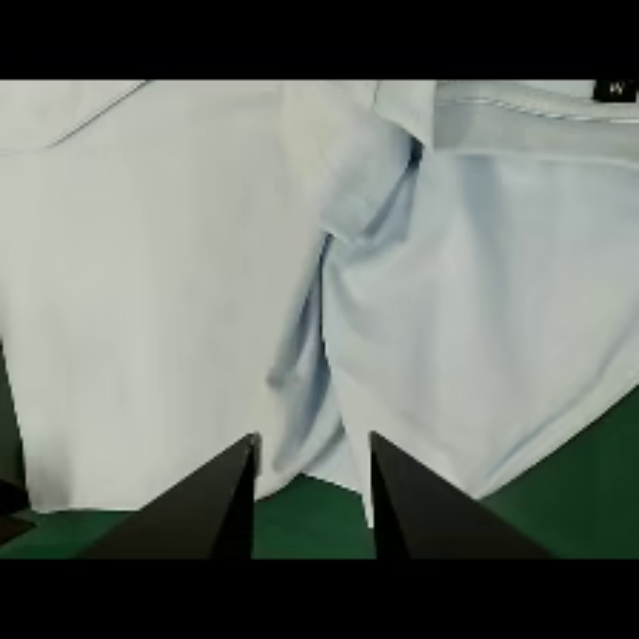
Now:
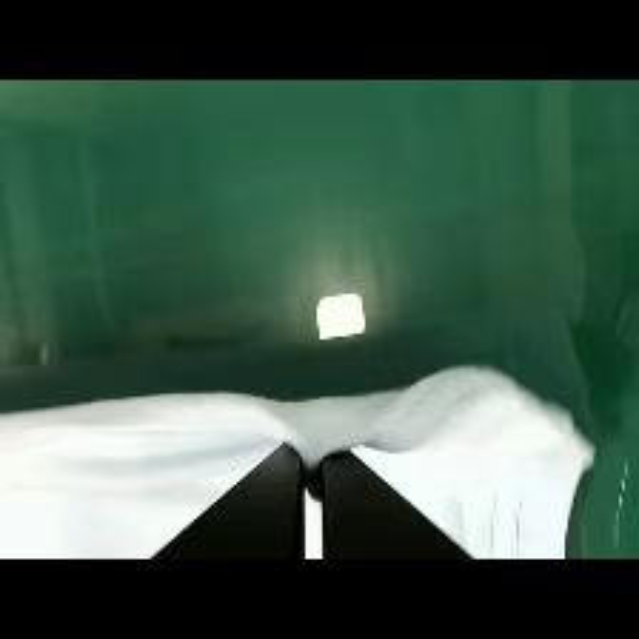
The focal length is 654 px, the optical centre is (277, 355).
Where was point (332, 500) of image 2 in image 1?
on the gripper
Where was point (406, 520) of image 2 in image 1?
on the gripper
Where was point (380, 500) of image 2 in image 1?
on the gripper
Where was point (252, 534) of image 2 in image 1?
on the gripper
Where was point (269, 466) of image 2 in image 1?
on the gripper
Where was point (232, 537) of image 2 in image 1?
on the gripper
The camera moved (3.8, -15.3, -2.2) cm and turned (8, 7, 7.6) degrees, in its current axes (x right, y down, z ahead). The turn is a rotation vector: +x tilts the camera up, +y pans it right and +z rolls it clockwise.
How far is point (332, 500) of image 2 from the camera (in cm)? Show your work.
In image 1: it moves with the camera, so can't triangulate
Estimated depth ≈ 12.9 cm
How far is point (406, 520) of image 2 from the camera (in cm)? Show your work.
In image 1: it moves with the camera, so can't triangulate
Estimated depth ≈ 11.5 cm
